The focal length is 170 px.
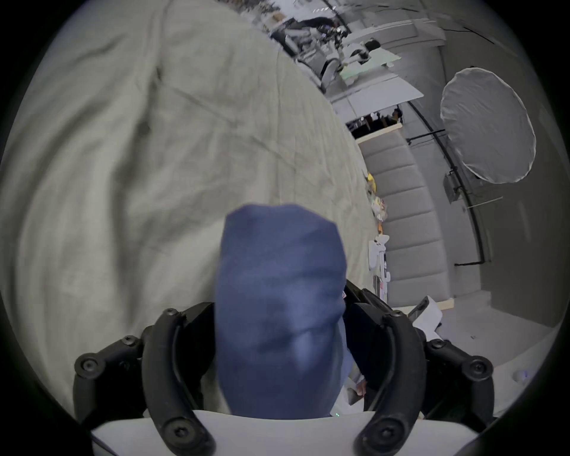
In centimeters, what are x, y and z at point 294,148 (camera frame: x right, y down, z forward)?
(1.5, -13.3, 26.2)

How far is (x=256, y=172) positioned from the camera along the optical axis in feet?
0.563

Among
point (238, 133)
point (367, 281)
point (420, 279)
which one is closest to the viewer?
point (238, 133)

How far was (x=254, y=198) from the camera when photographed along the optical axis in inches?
6.37

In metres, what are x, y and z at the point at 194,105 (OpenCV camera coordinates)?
(-0.086, -0.117, 0.117)

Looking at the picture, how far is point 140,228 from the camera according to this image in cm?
7.5

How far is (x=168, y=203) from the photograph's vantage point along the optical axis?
9.3 cm

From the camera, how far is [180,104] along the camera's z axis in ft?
0.343

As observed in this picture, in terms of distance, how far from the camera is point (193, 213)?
4.22 inches

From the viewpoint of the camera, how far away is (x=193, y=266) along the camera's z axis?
0.098 meters

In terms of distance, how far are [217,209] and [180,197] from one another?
0.102ft

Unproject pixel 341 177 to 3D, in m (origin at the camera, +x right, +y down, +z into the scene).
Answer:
(0.166, -0.153, 0.472)

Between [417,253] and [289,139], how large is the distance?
851 mm

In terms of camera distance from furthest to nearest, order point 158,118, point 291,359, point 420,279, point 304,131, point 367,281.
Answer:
point 420,279 → point 367,281 → point 304,131 → point 158,118 → point 291,359

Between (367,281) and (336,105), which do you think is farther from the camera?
(336,105)

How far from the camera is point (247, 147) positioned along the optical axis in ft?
0.553

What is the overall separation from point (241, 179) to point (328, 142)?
16.87 inches

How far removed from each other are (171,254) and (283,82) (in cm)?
45.4

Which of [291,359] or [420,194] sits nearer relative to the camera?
[291,359]

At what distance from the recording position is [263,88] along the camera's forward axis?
0.759ft

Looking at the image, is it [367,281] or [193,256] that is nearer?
[193,256]

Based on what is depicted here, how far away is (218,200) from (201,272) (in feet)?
0.188

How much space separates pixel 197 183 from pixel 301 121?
312 mm
